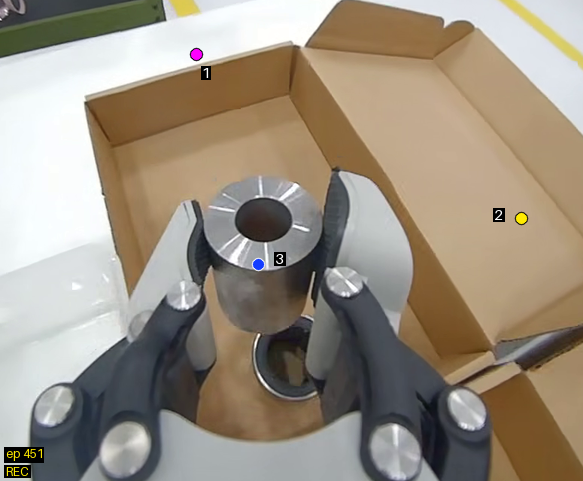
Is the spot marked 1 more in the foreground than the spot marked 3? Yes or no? no
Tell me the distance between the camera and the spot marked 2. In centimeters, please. 32.0 cm
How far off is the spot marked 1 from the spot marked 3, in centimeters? 40.3 cm
